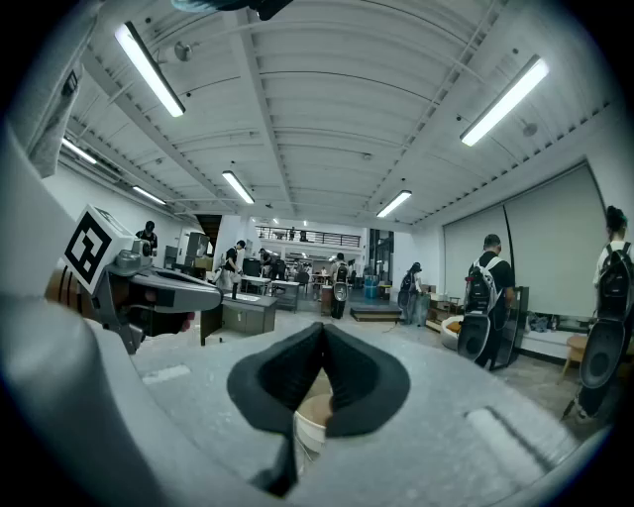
Q1. Which is nearer in depth, pixel column 342, row 167 or pixel column 260, row 300?
A1. pixel column 260, row 300

Q2. Where along the depth axis is pixel column 207, row 335, counting from the camera, in feet? Just the number.
A2. 4.9

Q3. Could you estimate how far pixel column 417, row 252 is from the camera, in feet? Just the number.
A3. 14.5

